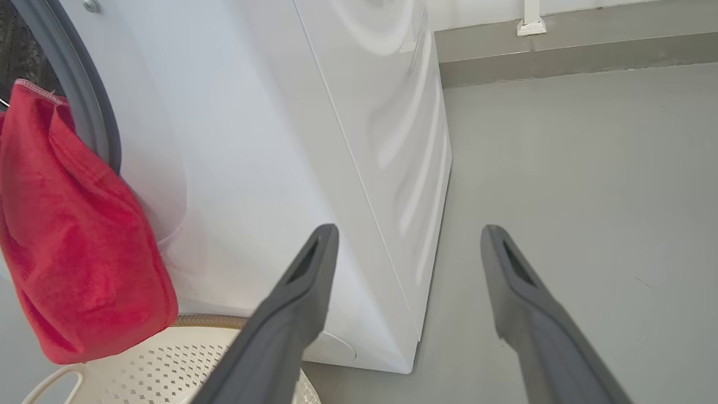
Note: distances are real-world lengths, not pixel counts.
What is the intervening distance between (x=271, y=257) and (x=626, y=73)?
0.87 metres

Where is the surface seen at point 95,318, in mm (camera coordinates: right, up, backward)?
(-217, -96, -322)

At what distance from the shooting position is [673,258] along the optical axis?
42.7cm

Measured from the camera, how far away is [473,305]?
1.566ft

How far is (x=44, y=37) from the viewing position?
0.23m

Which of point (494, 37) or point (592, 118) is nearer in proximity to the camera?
point (592, 118)

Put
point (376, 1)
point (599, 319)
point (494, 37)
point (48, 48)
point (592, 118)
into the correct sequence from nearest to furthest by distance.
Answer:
point (48, 48), point (376, 1), point (599, 319), point (592, 118), point (494, 37)

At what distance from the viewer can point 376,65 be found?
309 mm

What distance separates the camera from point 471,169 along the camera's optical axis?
0.67 meters

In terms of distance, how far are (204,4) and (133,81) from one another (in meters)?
0.10

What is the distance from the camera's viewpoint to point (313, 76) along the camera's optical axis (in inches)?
8.57

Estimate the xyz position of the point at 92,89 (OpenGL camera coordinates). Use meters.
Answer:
(-0.180, 0.076, -0.253)

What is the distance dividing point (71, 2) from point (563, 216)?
594mm

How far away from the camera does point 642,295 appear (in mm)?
410

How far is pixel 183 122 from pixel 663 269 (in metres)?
0.55

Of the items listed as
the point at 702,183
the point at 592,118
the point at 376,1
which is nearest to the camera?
the point at 376,1

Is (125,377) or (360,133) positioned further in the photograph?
(125,377)

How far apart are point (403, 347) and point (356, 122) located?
24.6 cm

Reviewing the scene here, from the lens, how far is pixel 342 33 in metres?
0.25

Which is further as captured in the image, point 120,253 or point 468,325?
point 468,325

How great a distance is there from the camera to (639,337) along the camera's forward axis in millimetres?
381

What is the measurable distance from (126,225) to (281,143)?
0.618 feet

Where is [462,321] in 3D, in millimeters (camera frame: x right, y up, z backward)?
(136, -155, -468)
